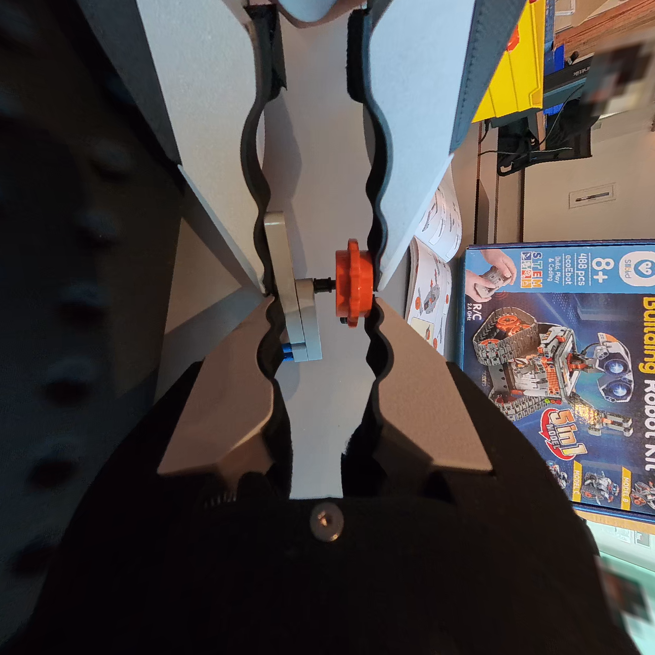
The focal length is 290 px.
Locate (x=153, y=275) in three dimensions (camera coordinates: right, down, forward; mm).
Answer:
(-59, -18, 98)

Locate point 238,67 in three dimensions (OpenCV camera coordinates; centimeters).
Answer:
(-2.2, -6.4, 7.0)

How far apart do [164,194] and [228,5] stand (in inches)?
2.23

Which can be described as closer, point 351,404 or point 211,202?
point 211,202

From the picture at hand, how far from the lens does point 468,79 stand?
0.073 m

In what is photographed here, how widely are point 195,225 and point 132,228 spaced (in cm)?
3.8

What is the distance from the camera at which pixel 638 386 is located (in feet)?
1.080

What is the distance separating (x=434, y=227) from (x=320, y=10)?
0.256 m

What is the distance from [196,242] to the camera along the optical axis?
12.8 centimetres

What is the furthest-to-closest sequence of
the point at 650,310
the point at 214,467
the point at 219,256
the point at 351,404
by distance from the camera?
the point at 650,310 > the point at 351,404 > the point at 219,256 > the point at 214,467

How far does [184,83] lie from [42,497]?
114 mm

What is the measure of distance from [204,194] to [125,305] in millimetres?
44

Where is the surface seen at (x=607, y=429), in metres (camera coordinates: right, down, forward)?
(0.329, 0.120, 0.335)

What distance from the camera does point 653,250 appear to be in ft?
1.089

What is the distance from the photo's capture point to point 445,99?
0.076 metres

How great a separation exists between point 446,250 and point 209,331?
1.065 ft

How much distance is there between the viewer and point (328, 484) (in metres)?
0.204

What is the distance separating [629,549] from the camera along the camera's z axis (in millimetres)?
3171

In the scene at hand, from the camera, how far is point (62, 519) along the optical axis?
81 mm

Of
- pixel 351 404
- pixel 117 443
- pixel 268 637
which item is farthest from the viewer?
pixel 351 404

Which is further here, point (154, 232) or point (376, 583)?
point (154, 232)

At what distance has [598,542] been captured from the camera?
331.5cm
